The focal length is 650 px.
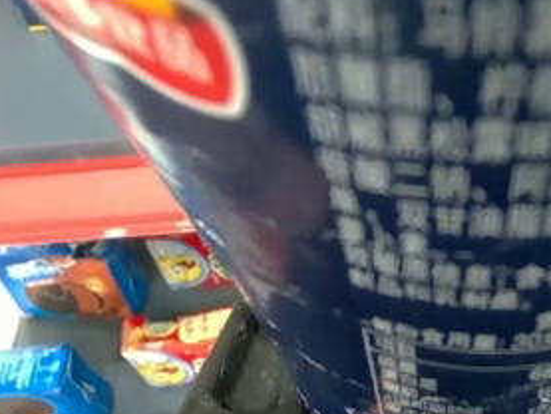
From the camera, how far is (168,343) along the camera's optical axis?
0.64m

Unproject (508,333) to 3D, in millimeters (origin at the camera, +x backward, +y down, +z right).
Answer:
(-48, 10, 18)

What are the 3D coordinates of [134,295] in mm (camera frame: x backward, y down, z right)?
(-681, 88, -136)

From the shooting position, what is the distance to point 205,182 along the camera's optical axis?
4.8 centimetres

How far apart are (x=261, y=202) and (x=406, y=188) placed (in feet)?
0.04

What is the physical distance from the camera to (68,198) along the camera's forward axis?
1.087ft

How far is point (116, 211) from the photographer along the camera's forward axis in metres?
0.33

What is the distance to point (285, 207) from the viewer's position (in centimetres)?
4.5

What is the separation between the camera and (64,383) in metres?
0.61

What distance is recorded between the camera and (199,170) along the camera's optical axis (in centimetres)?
4.7

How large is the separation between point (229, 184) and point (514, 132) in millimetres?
20

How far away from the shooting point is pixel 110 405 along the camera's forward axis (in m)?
0.67

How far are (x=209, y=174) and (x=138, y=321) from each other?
0.63m

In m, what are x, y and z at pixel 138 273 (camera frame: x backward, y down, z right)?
(-0.687, 0.067, -0.133)

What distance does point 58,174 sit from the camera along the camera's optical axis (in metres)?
0.33

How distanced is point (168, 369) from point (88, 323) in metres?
0.12
